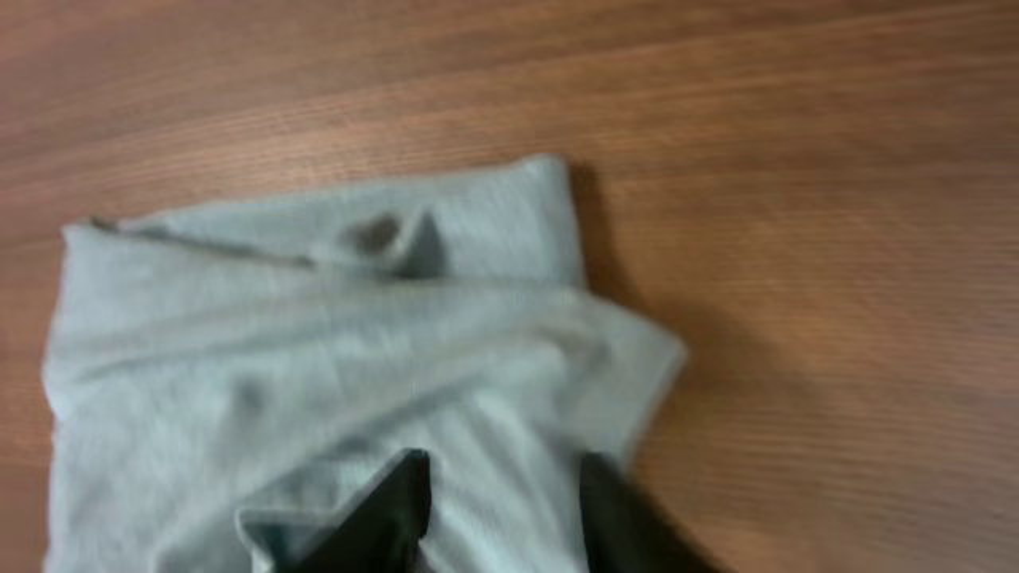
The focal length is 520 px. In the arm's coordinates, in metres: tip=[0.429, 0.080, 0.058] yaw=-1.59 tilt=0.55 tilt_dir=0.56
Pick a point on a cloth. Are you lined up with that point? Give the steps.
Cloth: at (306, 333)
Spot straight below the gripper: (572, 404)
Gap right in the image ≈ -0.099 m
Gap up in the image ≈ 0.019 m
Image right, in the arm's axes = (cos(yaw), sin(yaw)) = (cos(-1.59), sin(-1.59)) = (-0.019, -1.000)
Image up, in the arm's axes = (-sin(yaw), cos(yaw)) = (1.000, -0.019)
Move = gap right · image right + gap up · image up = -0.099 · (-0.019, -1.000) + 0.019 · (1.000, -0.019) = (0.021, 0.099) m
New position = tip + move = (0.429, 0.080) + (0.021, 0.099) = (0.450, 0.179) m
Distance to move = √(0.021² + 0.099²) = 0.101 m
Lined up (within 0.02 m)? 0.101 ≥ 0.02, so no
